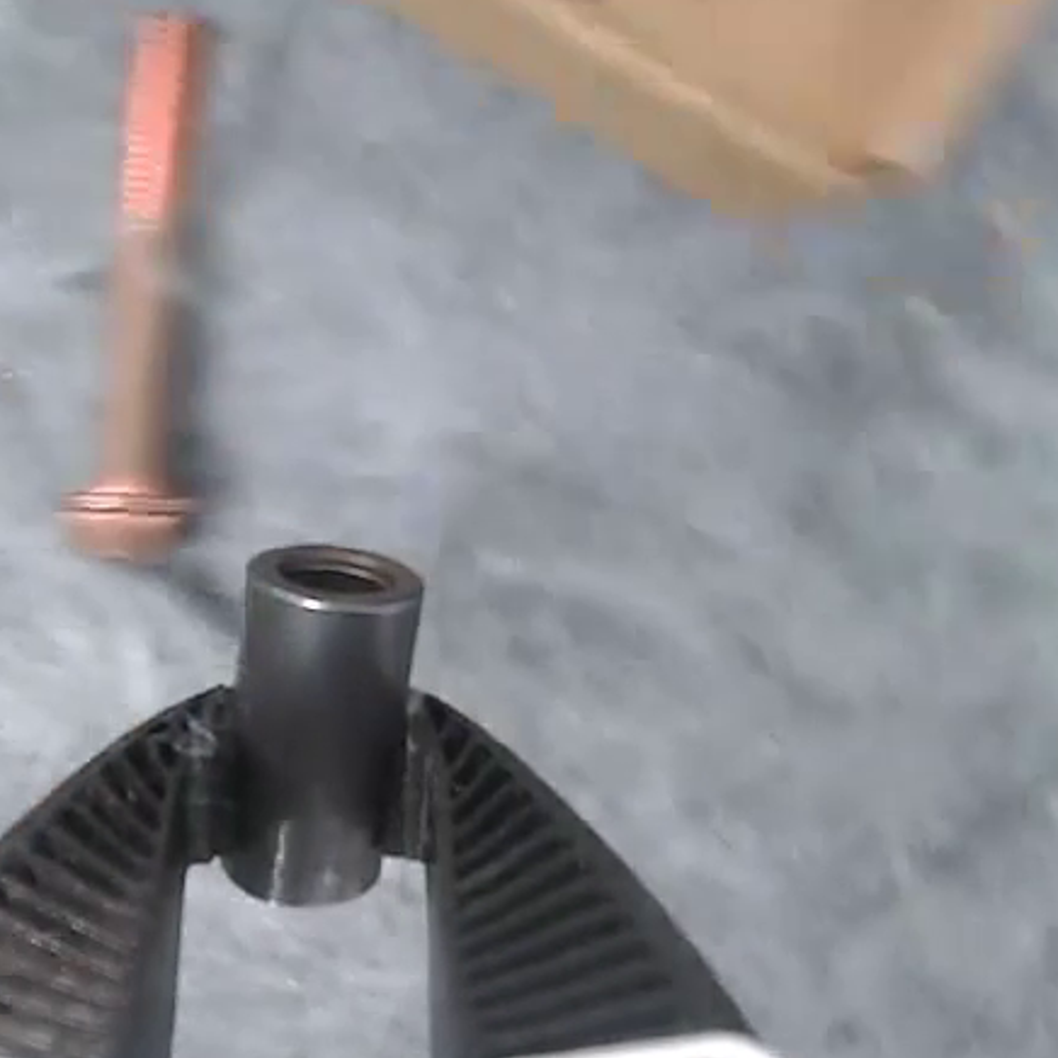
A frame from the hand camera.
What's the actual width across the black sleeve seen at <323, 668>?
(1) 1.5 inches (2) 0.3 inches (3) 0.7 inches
3
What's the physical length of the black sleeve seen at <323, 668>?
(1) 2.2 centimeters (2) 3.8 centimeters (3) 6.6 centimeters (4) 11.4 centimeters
2
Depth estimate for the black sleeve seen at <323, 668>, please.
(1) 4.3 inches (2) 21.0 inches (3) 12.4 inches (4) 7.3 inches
1
